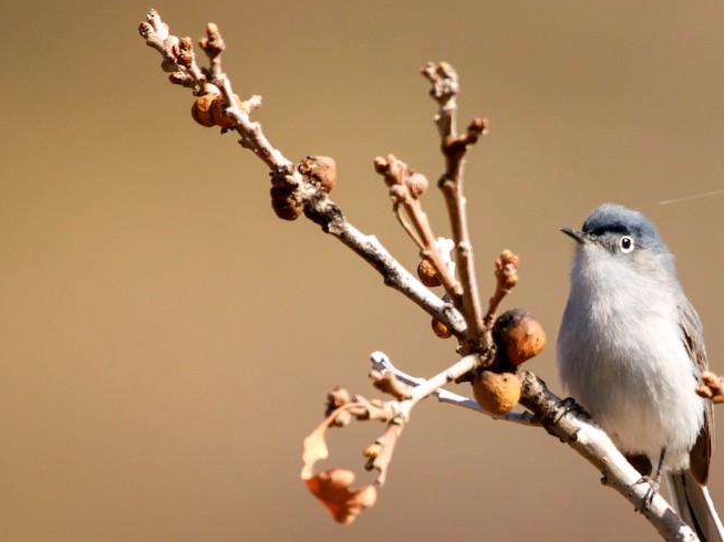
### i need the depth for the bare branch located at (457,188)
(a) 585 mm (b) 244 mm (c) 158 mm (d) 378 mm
d

